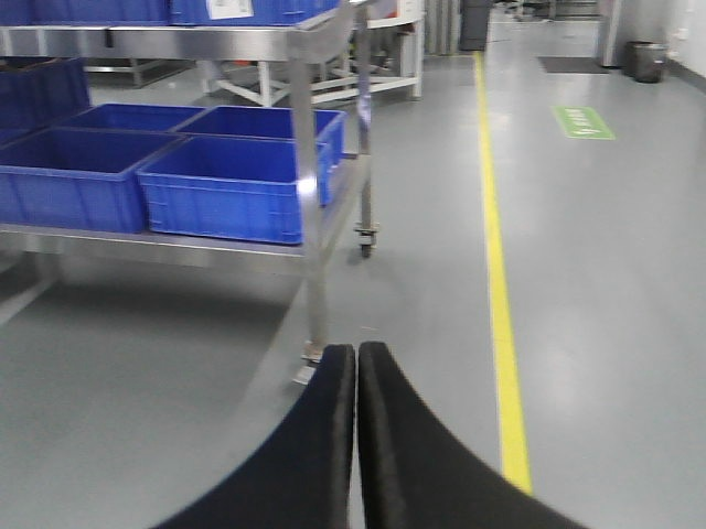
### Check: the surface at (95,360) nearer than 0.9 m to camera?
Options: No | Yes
No

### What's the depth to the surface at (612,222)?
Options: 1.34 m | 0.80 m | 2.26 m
2.26 m

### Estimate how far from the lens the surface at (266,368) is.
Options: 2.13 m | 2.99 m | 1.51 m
1.51 m

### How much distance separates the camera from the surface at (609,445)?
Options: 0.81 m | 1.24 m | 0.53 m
1.24 m

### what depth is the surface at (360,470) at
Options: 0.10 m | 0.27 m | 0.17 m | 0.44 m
0.10 m

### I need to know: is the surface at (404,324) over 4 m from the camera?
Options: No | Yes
No

